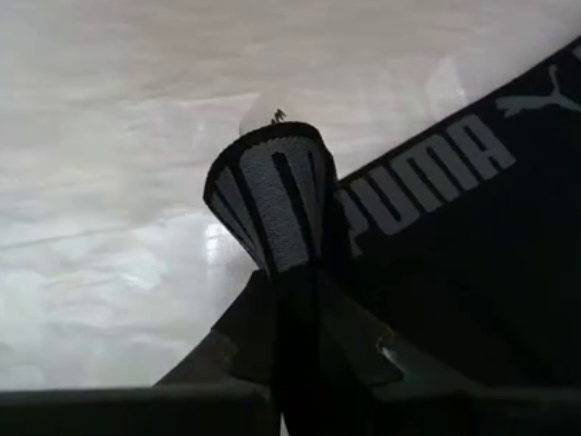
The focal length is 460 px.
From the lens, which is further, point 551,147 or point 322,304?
point 551,147

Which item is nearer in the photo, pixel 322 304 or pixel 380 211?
pixel 322 304

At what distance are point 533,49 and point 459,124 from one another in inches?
2.01

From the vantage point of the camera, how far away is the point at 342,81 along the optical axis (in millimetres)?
197

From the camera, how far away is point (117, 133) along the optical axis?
7.23 inches

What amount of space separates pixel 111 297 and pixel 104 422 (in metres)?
0.147

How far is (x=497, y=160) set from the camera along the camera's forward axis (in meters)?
0.194

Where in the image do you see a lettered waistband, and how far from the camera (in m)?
(456, 168), 0.192 m

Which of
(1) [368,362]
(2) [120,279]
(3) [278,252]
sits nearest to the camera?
(1) [368,362]

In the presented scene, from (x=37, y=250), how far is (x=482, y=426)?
175 mm

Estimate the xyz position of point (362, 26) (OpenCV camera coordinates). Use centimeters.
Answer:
(3.1, -8.3, 20.3)

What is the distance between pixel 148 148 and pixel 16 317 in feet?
0.270

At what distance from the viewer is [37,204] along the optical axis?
6.86 inches

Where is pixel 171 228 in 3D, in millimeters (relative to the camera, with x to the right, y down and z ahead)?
(-47, 4, 178)

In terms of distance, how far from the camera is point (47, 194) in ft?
0.575

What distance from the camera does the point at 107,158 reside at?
18.1cm

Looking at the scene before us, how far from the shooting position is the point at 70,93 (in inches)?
7.29

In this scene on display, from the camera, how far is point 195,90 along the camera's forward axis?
19.1cm
